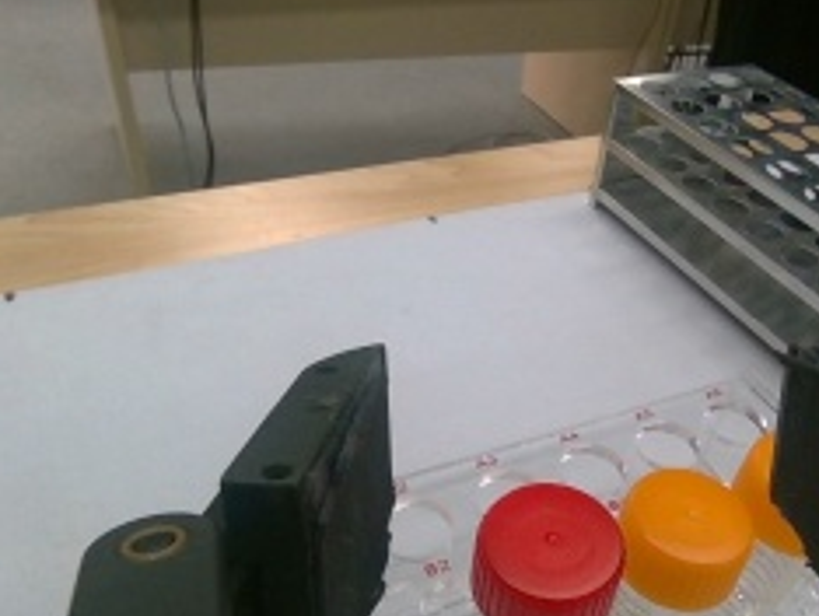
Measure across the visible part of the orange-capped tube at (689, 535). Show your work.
True span ≈ 2.2 cm
Opposite edges: (689, 470), (689, 610)
Span in pixels = 610 − 470 = 140 px
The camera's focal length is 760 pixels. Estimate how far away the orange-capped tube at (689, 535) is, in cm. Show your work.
Distance from the camera = focal length × true span / span in pixels = 760 × 2.2 / 140 = 11.9 cm
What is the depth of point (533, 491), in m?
0.11
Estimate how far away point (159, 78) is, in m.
1.48
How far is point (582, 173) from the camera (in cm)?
51.1
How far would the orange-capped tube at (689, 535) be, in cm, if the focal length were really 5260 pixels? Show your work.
Distance from the camera = focal length × true span / span in pixels = 5260 × 2.2 / 140 = 82.7 cm
